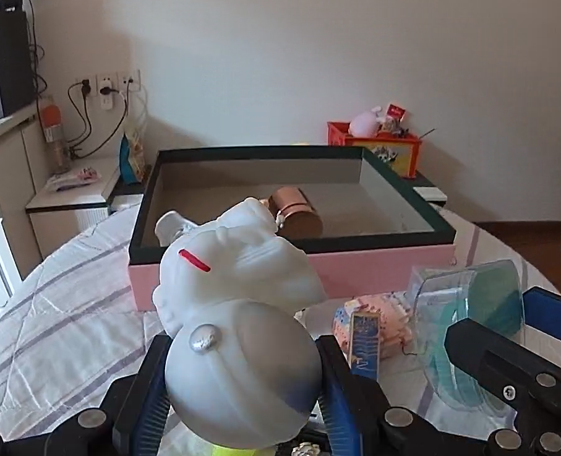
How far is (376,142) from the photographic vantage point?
4.456ft

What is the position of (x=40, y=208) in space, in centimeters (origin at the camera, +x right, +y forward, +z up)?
(-77.5, 106.0, 7.3)

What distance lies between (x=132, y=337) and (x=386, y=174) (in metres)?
0.34

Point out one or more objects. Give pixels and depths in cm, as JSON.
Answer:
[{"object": "striped bed", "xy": [51, 371], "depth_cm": 22.1}, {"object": "white figurine", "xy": [237, 334], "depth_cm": 8.8}]

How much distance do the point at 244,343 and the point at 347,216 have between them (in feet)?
1.23

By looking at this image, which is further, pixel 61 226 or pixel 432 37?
pixel 432 37

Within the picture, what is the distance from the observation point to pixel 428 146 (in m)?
1.64

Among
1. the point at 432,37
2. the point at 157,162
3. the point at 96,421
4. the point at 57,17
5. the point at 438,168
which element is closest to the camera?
the point at 96,421

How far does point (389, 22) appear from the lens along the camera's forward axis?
1.35m

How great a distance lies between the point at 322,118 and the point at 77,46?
1014 millimetres

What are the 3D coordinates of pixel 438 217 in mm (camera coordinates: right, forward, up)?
(152, 345, 11)

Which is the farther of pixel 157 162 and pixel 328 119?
pixel 328 119

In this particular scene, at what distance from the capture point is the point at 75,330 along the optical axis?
0.26 metres

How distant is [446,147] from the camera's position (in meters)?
1.65

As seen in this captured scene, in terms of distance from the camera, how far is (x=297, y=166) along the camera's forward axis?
0.51 metres

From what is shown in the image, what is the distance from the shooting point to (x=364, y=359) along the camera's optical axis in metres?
0.23

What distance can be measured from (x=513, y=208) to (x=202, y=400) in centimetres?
228.6

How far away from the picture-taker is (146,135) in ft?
4.59
